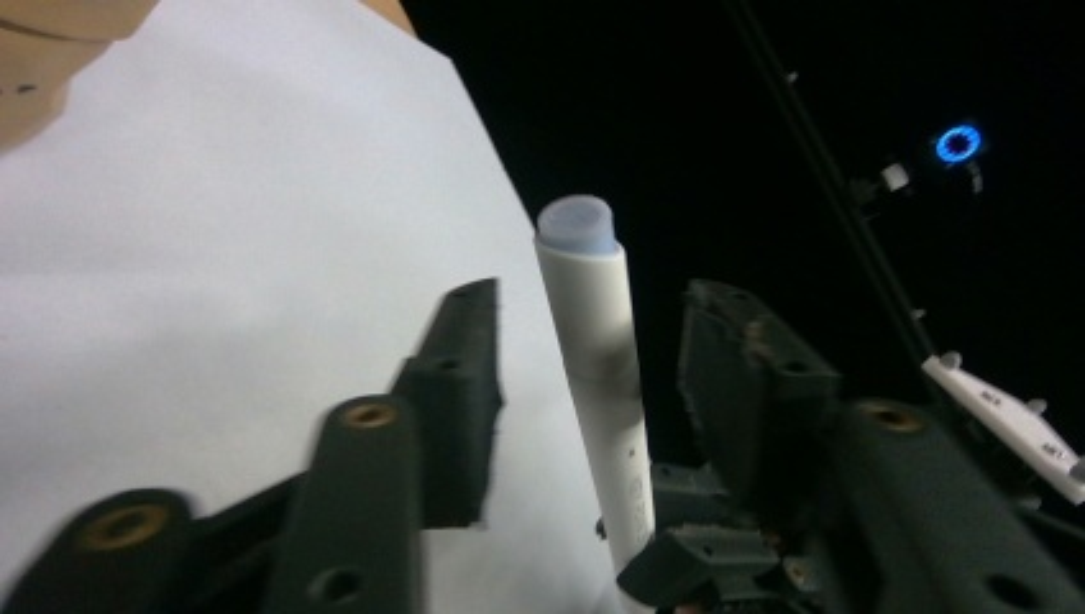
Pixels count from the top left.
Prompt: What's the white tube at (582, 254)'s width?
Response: Close to 1.1cm.

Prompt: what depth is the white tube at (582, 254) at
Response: The white tube at (582, 254) sits about 7.8cm away.

